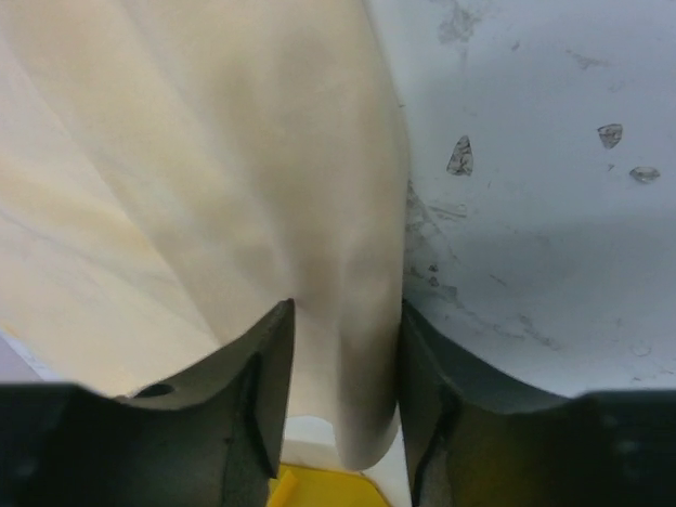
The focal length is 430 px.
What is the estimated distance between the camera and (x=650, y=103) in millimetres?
86

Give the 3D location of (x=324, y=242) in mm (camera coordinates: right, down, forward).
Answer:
(-4, -4, 134)

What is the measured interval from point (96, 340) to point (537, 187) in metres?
0.31

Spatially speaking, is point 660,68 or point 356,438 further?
point 356,438

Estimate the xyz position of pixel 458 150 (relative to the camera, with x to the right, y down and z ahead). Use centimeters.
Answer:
(3.1, -2.7, 11.0)

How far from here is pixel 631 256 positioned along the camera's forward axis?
0.10 m

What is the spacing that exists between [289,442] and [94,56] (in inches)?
8.61

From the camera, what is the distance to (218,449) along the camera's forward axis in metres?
0.06

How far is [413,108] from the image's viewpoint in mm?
109

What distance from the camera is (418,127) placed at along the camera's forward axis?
11.1 centimetres

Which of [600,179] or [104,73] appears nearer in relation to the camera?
[600,179]

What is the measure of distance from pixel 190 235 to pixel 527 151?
124 mm

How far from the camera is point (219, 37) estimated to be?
4.53 inches

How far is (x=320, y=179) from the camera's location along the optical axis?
12.4cm

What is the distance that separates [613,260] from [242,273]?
122mm

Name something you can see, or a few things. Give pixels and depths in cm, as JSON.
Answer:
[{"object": "hem", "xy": [343, 349], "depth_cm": 13.5}]

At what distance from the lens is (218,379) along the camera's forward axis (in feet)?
0.26
